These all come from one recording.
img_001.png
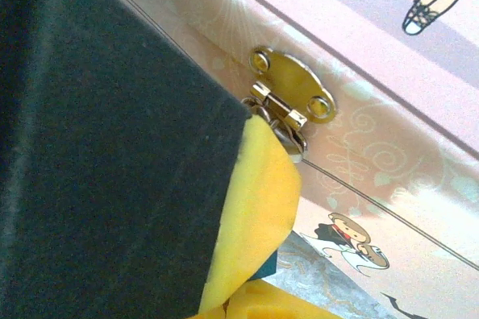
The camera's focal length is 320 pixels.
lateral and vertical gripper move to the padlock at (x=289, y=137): 1.7 centimeters to the right, 4.5 centimeters up.
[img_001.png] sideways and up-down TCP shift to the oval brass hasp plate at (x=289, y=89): 1.5 centimeters to the right, 5.8 centimeters up.
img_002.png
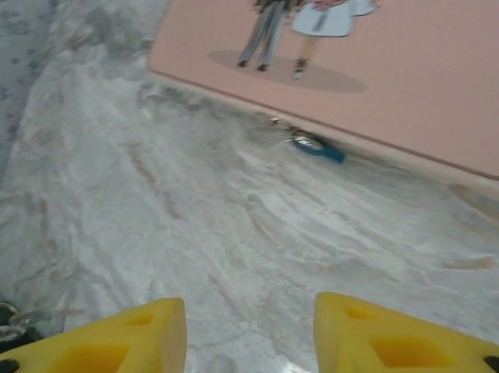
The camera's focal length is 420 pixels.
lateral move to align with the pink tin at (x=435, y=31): 7.2 centimeters to the right.
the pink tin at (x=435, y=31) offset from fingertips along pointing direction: 9.4 centimeters.
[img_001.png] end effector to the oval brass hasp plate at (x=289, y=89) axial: 0.8 centimeters.
